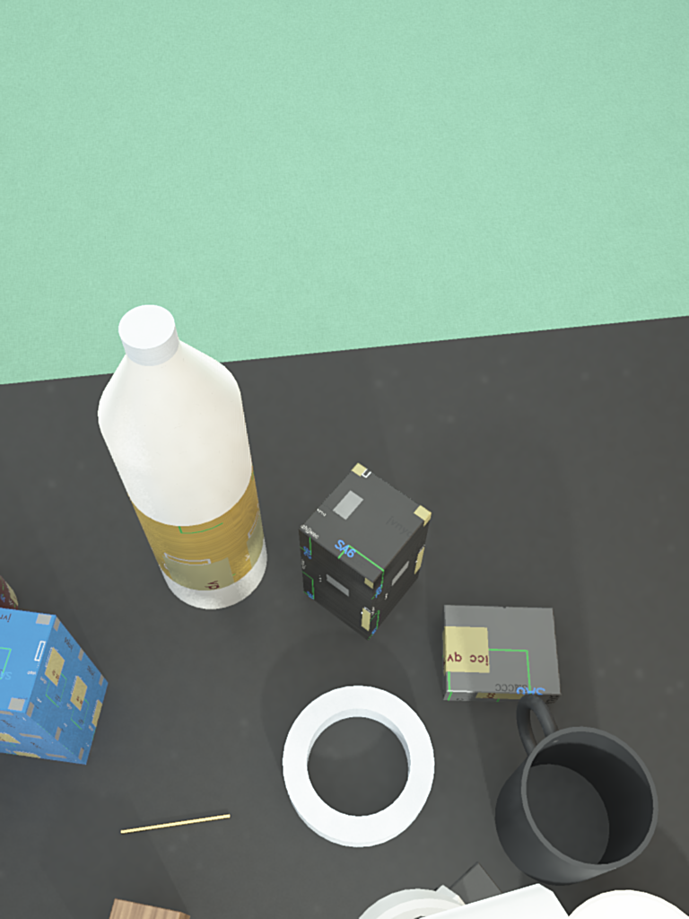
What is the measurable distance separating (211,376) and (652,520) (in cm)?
43.7

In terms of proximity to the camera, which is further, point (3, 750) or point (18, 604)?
point (18, 604)

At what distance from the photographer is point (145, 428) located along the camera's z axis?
51.3 cm

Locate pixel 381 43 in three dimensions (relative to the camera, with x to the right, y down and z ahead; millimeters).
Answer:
(91, -1016, 2167)

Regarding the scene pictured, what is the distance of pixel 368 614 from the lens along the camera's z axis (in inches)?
26.17

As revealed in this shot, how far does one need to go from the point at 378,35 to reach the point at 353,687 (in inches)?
76.42

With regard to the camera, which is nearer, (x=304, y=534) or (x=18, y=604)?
(x=304, y=534)

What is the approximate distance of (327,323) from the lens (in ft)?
5.670

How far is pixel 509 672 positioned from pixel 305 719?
0.520 ft

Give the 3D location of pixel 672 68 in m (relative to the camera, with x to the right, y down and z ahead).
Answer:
(0.786, -0.937, 2.127)

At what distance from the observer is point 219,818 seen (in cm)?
64.4

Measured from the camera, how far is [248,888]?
623 millimetres

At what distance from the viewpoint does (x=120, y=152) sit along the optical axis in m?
1.967

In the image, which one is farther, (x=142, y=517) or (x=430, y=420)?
(x=430, y=420)

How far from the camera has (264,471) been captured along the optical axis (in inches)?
31.20

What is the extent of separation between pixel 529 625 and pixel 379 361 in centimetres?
29.8

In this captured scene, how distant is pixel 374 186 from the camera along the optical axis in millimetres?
1919
